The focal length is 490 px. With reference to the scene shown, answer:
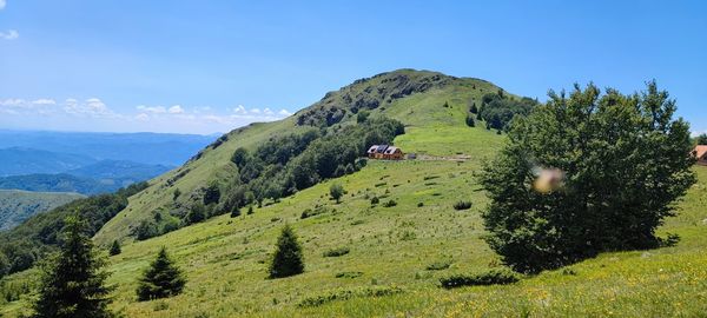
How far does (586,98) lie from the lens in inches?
1206

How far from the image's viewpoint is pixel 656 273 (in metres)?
18.1

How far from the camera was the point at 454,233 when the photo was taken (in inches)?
2010

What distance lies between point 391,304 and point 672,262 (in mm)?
11898

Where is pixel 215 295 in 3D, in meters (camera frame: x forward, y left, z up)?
(35.97, 10.17, -10.00)

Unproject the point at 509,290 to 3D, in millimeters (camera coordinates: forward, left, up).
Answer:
(19484, -6215, -5230)

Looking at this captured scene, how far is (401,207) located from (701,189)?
126ft

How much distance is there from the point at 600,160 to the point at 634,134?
3101mm

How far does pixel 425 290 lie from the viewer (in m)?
22.3

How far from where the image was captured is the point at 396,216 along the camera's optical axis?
70562 mm

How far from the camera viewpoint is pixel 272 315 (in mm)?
20797

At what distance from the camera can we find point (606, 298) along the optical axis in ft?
45.9

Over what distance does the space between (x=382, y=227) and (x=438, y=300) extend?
44106mm

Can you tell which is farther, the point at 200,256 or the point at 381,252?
the point at 200,256

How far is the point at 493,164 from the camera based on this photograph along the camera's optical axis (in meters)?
31.8

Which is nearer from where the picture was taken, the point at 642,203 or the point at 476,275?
the point at 476,275

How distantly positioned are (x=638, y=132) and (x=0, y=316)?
5686cm

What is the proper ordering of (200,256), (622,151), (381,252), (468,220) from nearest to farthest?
(622,151) → (381,252) → (468,220) → (200,256)

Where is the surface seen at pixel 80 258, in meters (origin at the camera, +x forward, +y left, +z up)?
(24.62, 13.72, -5.01)

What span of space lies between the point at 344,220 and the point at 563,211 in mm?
49235

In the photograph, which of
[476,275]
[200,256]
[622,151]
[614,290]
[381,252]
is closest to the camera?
[614,290]

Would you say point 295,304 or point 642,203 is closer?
point 295,304

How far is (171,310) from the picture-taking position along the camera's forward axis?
30.4m
